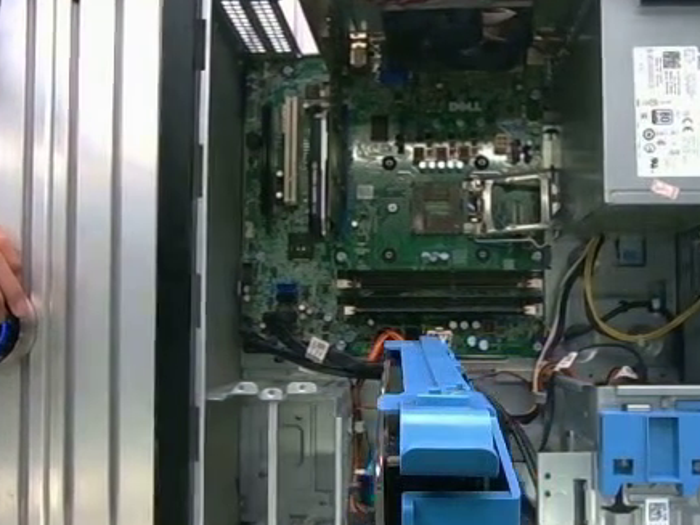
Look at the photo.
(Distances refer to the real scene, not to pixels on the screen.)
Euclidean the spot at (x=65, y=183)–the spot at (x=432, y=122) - 32 centimeters
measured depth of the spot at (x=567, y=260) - 50 centimeters
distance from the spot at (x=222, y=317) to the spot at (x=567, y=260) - 27 centimeters
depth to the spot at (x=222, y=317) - 43 centimeters
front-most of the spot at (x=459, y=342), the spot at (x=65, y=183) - the spot at (x=459, y=342)
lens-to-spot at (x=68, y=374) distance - 56 centimeters
